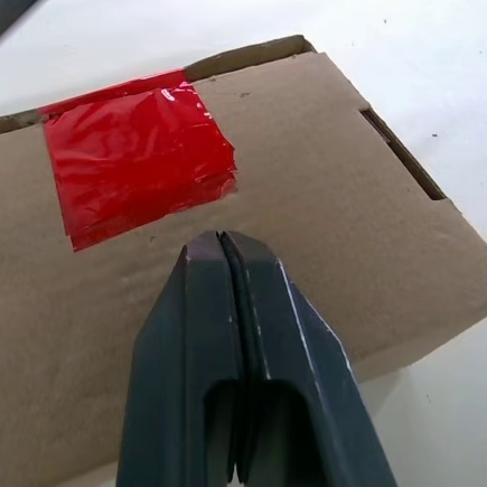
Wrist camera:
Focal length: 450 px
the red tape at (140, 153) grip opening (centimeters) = 4.7
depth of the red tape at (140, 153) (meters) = 0.122
